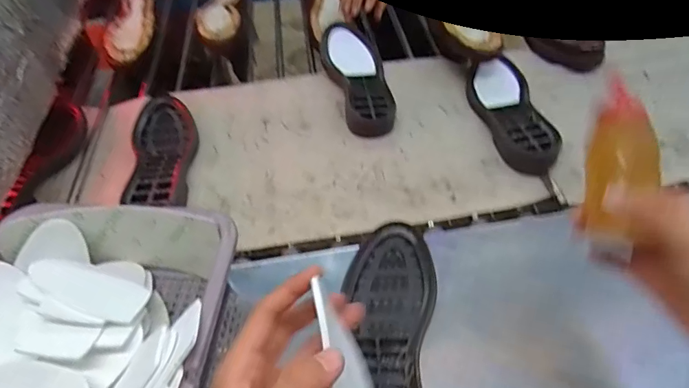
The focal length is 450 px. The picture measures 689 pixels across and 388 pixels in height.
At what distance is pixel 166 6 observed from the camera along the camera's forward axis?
0.956m

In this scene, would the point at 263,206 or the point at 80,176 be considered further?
the point at 80,176

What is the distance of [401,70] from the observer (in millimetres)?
757

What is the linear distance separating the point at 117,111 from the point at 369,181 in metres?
0.438

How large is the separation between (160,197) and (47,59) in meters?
0.231

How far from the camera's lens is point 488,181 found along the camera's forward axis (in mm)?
589

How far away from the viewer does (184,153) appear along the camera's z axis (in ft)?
2.123

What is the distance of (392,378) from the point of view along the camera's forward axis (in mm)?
390

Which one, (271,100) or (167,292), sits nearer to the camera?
(167,292)

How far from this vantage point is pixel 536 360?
0.423 meters

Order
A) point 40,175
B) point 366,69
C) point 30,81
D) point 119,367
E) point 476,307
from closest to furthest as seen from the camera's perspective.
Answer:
point 119,367, point 476,307, point 30,81, point 40,175, point 366,69

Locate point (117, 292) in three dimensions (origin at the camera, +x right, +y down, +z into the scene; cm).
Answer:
(-23.3, 10.1, 46.4)

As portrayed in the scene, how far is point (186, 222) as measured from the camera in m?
0.438

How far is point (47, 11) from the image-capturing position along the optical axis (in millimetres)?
592

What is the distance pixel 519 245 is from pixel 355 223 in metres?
0.192

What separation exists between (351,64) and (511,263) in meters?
0.416

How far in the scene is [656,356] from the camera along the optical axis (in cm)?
41.3

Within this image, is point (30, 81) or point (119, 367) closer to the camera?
point (119, 367)

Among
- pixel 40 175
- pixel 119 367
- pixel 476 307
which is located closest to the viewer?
pixel 119 367

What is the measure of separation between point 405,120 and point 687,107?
416 millimetres

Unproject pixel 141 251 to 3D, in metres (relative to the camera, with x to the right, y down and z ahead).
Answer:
(-0.212, 0.060, 0.471)

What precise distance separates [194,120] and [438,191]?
378mm

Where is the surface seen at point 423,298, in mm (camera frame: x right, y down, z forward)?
(80, 104, 453)
